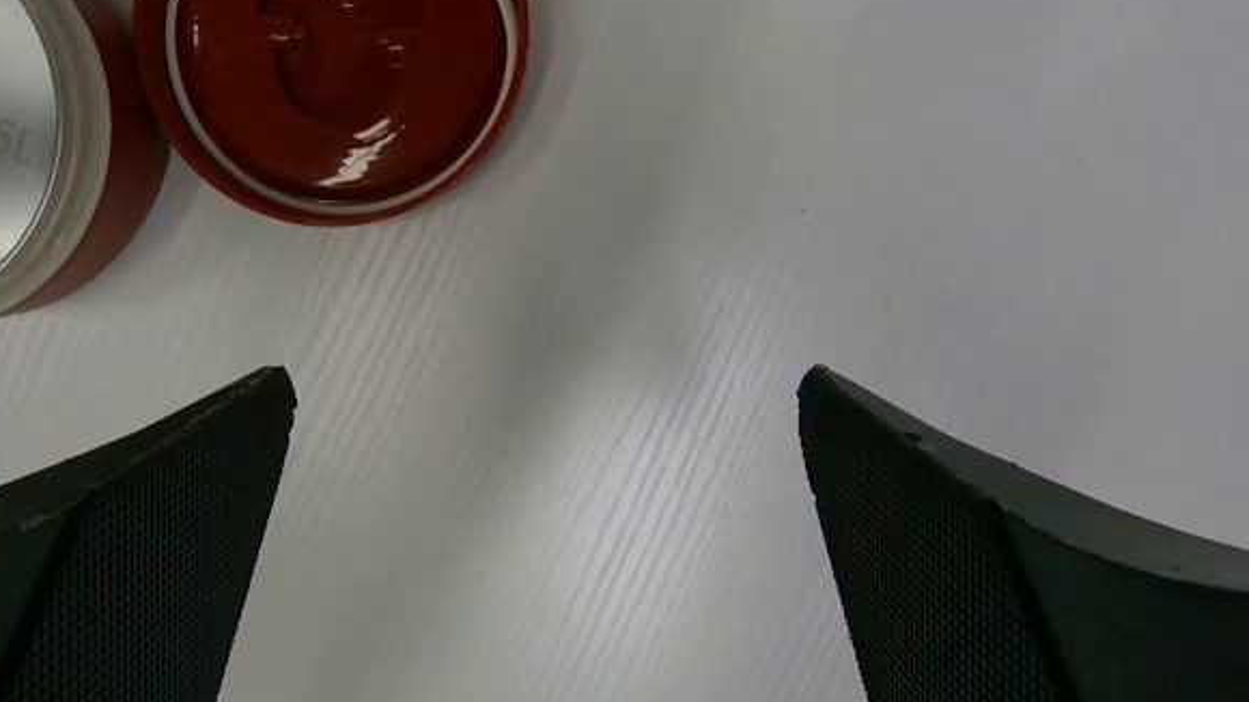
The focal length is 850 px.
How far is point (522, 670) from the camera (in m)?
0.272
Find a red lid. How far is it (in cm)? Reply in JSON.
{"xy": [332, 1], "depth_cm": 25.3}
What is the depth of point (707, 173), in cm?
26.3
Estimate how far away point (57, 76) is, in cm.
21.4
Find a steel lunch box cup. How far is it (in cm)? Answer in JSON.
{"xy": [16, 143], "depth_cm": 26.4}
